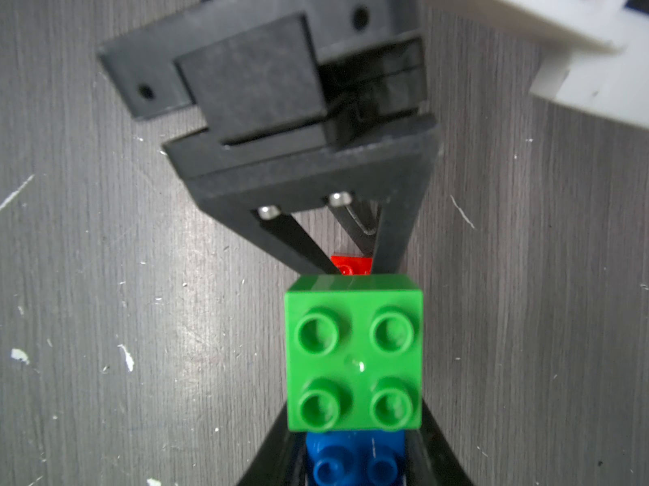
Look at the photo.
1. Fingertips: closer than 9.7 cm to the green brick at (x=352, y=351)?
A. Yes
B. No
A. Yes
2. In this image, is the blue bar at (x=353, y=458) less than 4 cm from the tips of the fingers?
A. No
B. Yes
B. Yes
